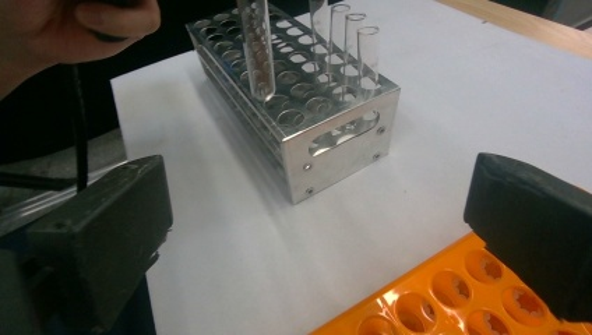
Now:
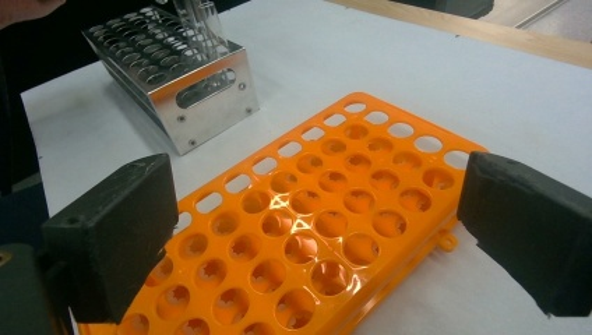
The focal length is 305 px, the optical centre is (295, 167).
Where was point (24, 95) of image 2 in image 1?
[114, 82]
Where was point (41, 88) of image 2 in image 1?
[132, 76]
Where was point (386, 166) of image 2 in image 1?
out of view
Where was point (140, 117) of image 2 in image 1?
[240, 137]
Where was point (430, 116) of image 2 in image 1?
out of view
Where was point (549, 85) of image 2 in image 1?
out of view
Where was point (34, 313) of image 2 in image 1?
on the gripper
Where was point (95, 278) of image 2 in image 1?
on the gripper
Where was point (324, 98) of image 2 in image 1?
[474, 154]
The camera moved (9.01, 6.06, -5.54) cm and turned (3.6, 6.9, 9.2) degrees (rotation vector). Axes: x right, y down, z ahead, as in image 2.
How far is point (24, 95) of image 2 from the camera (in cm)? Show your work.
Match in image 1: (114, 82)
Lens distortion: small
Corrected for the turn = (114, 82) rotated by (-3.6, -6.9, -9.2) degrees = (52, 131)
Parallax in y = 131 - 95 = 36 px
Pixels from centre = 131 - 167 = -36 px
Depth = (focal length · move down - pixels from centre · move ahead) / parallax = (305 · 6.06 - (-36) · (-5.54)) / 36 = (1848.3 - 199.44) / 36 = 1648.86 / 36 = 45.8 cm
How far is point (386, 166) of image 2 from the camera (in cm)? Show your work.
Match in image 1: out of view, so can't triangulate
Estimated depth ≈ 19.4 cm
